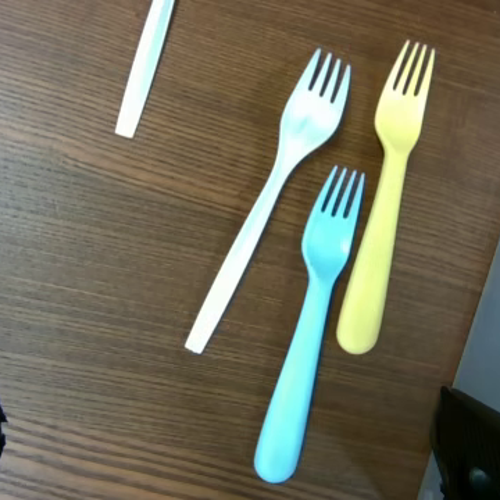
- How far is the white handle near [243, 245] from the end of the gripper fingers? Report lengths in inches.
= 5.4
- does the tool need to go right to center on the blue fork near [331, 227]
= yes
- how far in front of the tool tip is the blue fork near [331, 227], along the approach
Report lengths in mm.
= 140
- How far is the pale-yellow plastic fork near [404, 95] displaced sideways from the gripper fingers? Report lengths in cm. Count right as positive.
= 9.8
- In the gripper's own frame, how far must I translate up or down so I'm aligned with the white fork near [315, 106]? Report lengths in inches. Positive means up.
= 1.5
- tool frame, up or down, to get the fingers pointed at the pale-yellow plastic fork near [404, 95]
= up
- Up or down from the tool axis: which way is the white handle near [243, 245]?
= down
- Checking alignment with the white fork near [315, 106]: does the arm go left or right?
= right
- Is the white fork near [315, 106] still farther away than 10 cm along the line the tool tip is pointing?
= yes
